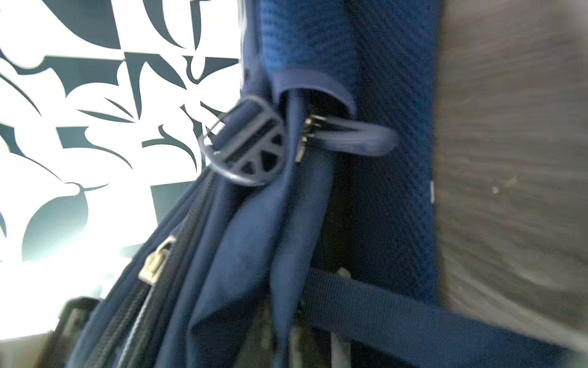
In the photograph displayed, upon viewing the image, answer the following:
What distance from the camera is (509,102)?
0.221ft

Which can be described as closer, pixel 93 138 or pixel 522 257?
pixel 522 257

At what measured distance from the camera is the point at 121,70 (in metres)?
0.521

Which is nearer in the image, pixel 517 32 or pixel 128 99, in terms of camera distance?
pixel 517 32

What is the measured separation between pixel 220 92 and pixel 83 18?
1.062ft

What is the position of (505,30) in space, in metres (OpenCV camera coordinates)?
(0.070, -0.046, 0.065)

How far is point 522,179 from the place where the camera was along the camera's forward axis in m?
0.068

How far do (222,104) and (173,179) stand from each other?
0.856ft

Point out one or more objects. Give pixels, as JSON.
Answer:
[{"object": "round strap buckle", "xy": [245, 146]}]

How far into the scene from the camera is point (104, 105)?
52.7 cm

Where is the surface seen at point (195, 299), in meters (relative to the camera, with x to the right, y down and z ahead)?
(-0.034, 0.042, 0.082)

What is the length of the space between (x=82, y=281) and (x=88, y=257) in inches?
3.08

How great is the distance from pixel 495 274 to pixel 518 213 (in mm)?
26

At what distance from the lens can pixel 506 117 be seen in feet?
0.225

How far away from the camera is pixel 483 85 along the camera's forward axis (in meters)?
0.072

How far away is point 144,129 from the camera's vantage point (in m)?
0.570

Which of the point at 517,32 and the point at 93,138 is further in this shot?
the point at 93,138

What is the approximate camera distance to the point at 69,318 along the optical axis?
177 mm
